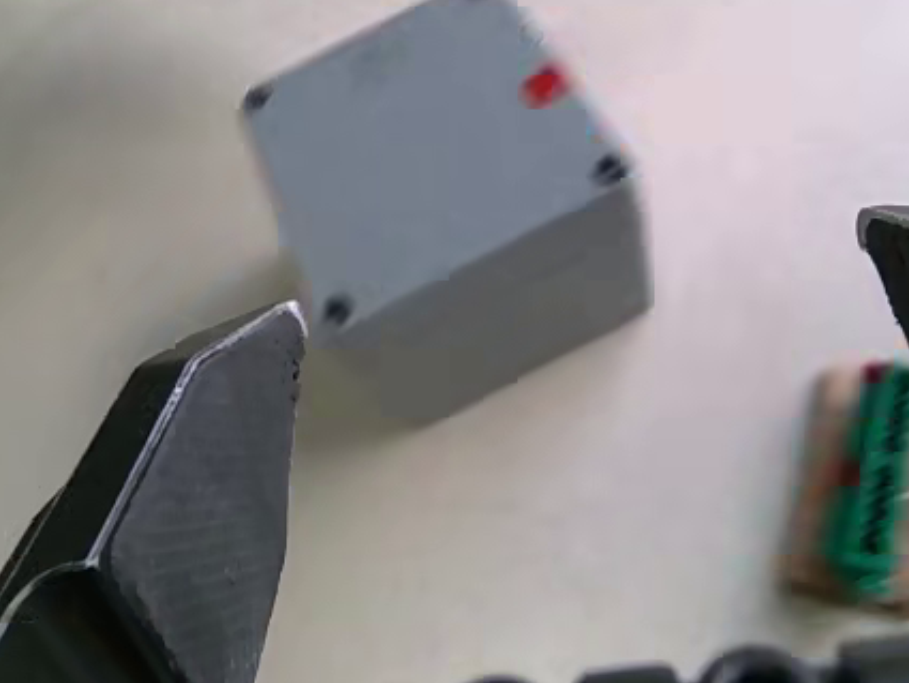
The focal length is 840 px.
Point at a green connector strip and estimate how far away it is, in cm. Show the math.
Position in the image: (875, 469)
Endpoints: (856, 595), (891, 364)
Size in the image = √((891 - 856)² + (595 - 364)²) = 234 px
True size ≈ 4.7 cm
Distance = focal length · true size / size in the image = 840 · 4.7 / 234 = 16.9 cm
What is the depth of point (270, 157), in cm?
18.2
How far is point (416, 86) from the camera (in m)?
0.186
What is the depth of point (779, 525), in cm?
18.3
